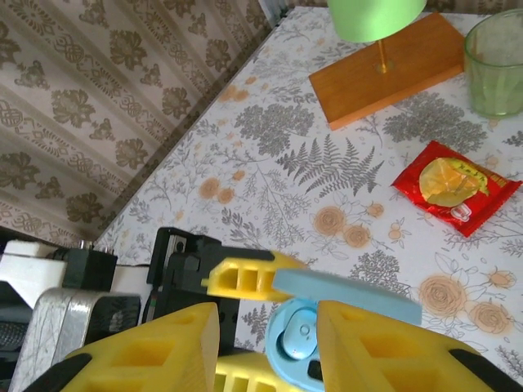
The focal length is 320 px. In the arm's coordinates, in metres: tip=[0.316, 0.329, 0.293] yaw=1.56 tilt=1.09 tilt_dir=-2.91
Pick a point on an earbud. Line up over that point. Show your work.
Earbud: pixel (299, 333)
Going straight down, the gripper lands at: (388, 379)
Error right in the image ≈ -0.009 m
Error up in the image ≈ 0.005 m
Image right, in the arm's axes = (cos(yaw), sin(yaw)) = (cos(1.56), sin(1.56)) = (0.011, 1.000)
Image up, in the arm's axes = (-sin(yaw), cos(yaw)) = (-1.000, 0.011)
Move = error right · image right + error up · image up = -0.009 · (0.011, 1.000) + 0.005 · (-1.000, 0.011) = (-0.005, -0.009) m
Goal = tip + move = (0.316, 0.329) + (-0.005, -0.009) = (0.311, 0.320) m
Distance to move = √((-0.005)² + (-0.009)²) = 0.010 m
Lined up before moving (within 0.02 m)? 0.010 < 0.02, so yes
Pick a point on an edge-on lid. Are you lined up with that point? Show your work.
Edge-on lid: pixel (347, 293)
Going straight down, the gripper lands at: (388, 379)
Error right in the image ≈ 0.019 m (measured parallel to the ground, though from here the point appears left of the landing spot)
Error up in the image ≈ 0.011 m
Image right, in the arm's axes = (cos(yaw), sin(yaw)) = (cos(1.56), sin(1.56)) = (0.011, 1.000)
Image up, in the arm's axes = (-sin(yaw), cos(yaw)) = (-1.000, 0.011)
Move = error right · image right + error up · image up = 0.019 · (0.011, 1.000) + 0.011 · (-1.000, 0.011) = (-0.011, 0.019) m
Goal = tip + move = (0.316, 0.329) + (-0.011, 0.019) = (0.305, 0.348) m
Distance to move = √((-0.011)² + 0.019²) = 0.022 m
Lined up (within 0.02 m)? 0.022 ≥ 0.02, so no
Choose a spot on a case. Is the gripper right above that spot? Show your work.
Case: pixel (282, 367)
Going straight down, the gripper lands at: (388, 379)
Error right in the image ≈ -0.020 m
Error up in the image ≈ -0.007 m (measured parallel to the ground, though from here the point appears above the landing spot)
Image right, in the arm's axes = (cos(yaw), sin(yaw)) = (cos(1.56), sin(1.56)) = (0.011, 1.000)
Image up, in the arm's axes = (-sin(yaw), cos(yaw)) = (-1.000, 0.011)
Move = error right · image right + error up · image up = -0.020 · (0.011, 1.000) + (-0.007) · (-1.000, 0.011) = (0.007, -0.020) m
Goal = tip + move = (0.316, 0.329) + (0.007, -0.020) = (0.323, 0.309) m
Distance to move = √(0.007² + (-0.020)²) = 0.021 m
Lined up (within 0.02 m)? 0.021 ≥ 0.02, so no
